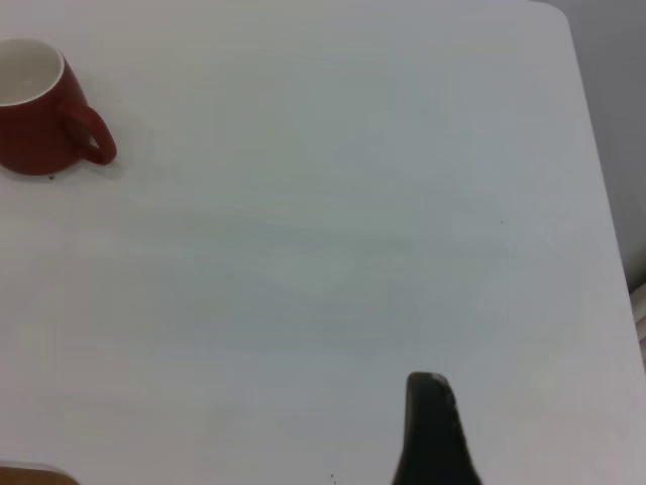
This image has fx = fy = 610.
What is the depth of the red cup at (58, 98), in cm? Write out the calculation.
Actual size ≈ 10.2 cm
Endpoints: (58, 51), (58, 170)
Size in the image = 170 - 51 = 119 px
Depth = focal length × actual size / size in the image = 610 × 10.2 / 119 = 52.3 cm
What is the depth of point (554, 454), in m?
0.459
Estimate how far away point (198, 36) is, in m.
0.657
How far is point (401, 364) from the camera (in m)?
0.486
